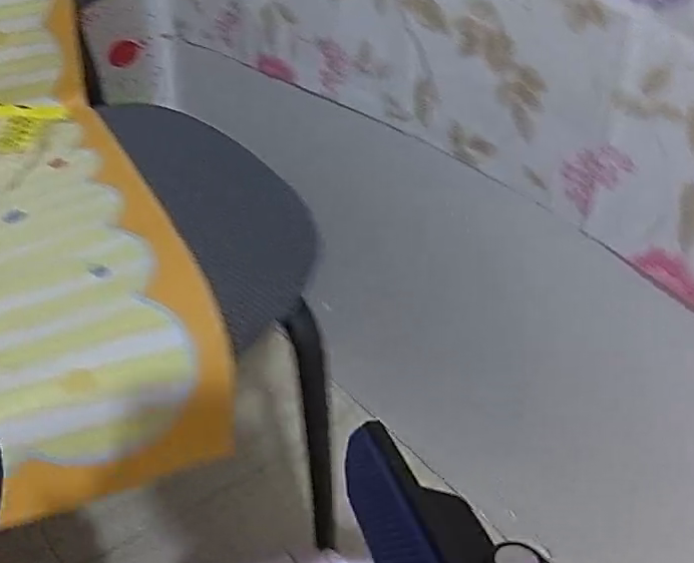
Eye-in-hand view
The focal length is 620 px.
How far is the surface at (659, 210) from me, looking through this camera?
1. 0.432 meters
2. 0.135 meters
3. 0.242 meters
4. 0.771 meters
1
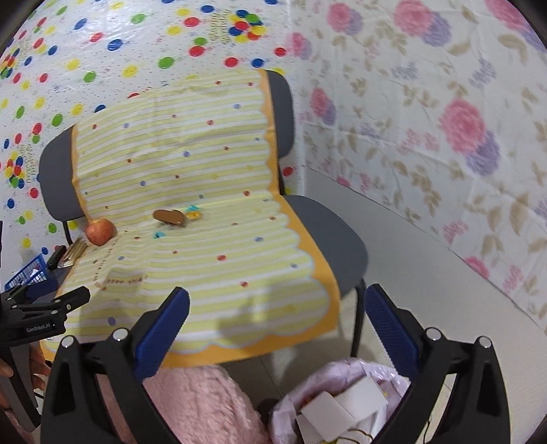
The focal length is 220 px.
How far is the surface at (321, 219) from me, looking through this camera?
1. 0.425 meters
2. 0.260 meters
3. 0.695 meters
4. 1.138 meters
1
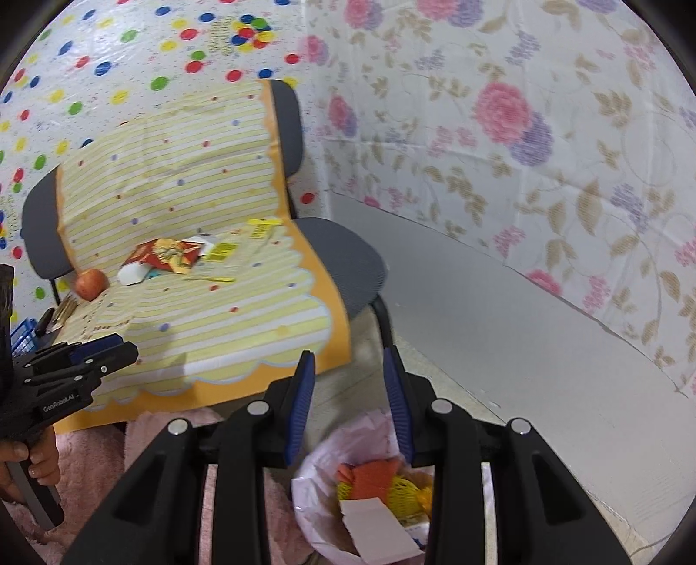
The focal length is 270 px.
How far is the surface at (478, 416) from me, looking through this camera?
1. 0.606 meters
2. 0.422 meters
1
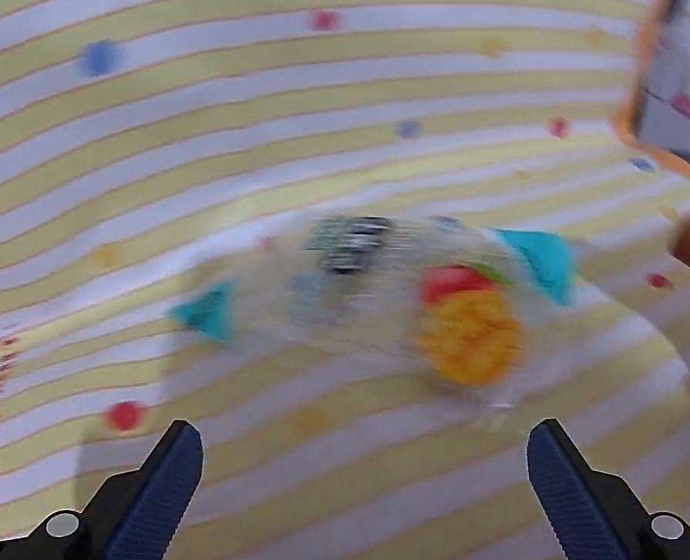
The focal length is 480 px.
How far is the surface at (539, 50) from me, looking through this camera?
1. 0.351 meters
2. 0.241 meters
2
